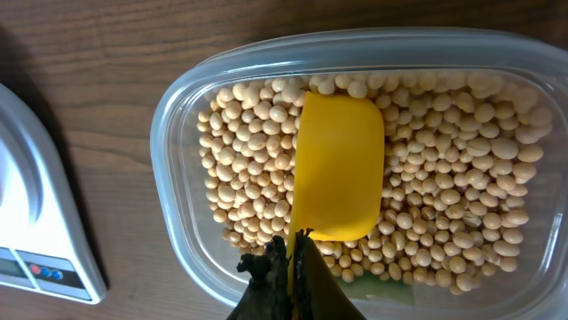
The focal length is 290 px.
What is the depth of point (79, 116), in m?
0.22
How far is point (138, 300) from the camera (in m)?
0.28
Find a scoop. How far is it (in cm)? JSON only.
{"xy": [340, 150], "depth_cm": 10.5}
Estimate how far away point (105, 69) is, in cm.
20.0
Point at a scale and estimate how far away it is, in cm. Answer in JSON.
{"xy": [48, 266], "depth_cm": 26.4}
